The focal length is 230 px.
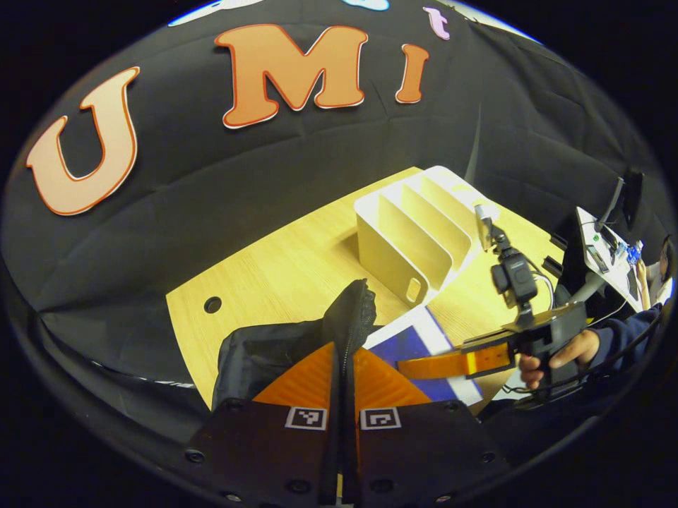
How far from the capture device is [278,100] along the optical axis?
0.35 m

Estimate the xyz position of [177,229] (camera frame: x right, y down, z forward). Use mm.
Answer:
(-395, -71, 449)

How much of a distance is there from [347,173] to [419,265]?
1.316ft

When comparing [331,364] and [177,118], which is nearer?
[331,364]

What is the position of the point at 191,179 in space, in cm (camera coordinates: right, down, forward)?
(-31.9, -18.6, 38.8)

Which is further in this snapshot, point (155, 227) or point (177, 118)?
point (155, 227)

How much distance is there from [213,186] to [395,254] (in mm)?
431

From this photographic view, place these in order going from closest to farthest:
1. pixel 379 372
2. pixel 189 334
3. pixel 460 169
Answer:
pixel 379 372 → pixel 189 334 → pixel 460 169

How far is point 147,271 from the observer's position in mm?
451

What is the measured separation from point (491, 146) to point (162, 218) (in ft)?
4.75

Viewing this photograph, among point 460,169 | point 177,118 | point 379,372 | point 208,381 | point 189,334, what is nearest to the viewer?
point 379,372

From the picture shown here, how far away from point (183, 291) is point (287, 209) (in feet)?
1.41

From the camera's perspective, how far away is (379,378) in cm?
9.5

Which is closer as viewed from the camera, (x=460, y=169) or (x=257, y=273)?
(x=257, y=273)

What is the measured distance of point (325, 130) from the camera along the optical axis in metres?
0.50

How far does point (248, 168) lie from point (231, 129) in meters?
0.13

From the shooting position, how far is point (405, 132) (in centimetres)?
66.7

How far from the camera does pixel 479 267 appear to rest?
528 mm

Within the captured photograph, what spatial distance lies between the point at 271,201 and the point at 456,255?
0.51m

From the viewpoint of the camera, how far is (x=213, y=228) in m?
0.53

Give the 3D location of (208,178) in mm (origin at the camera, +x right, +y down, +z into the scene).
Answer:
(-288, -192, 417)

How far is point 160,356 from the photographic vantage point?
1.860 feet

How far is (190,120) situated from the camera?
28.7cm
